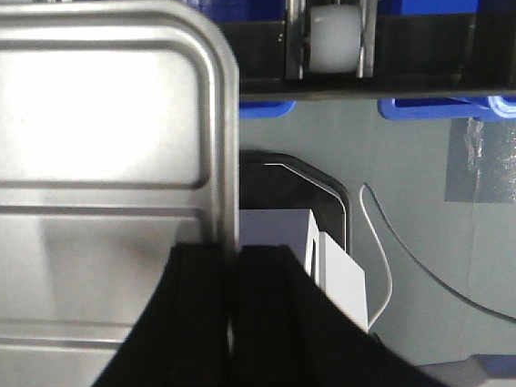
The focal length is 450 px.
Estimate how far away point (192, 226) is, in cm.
12.6
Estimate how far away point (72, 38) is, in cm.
11.8
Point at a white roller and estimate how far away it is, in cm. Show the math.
Location: (337, 24)
Edges: (335, 5), (335, 72)
Apparent size = 72 - 5 = 67 px
True size ≈ 3.0 cm
Distance from the camera = focal length · true size / apparent size = 450 · 3.0 / 67 = 20.1 cm
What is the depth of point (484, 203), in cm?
94.5
